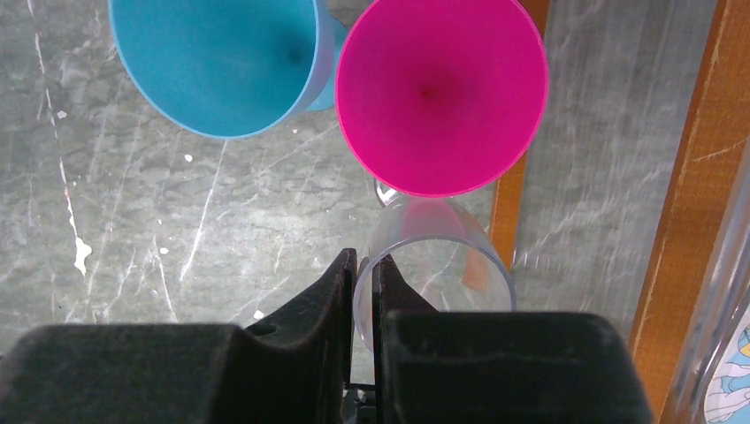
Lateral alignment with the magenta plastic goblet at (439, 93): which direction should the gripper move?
right
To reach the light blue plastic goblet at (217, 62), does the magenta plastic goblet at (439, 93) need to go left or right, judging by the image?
left
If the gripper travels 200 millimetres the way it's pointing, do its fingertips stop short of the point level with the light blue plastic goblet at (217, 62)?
nope
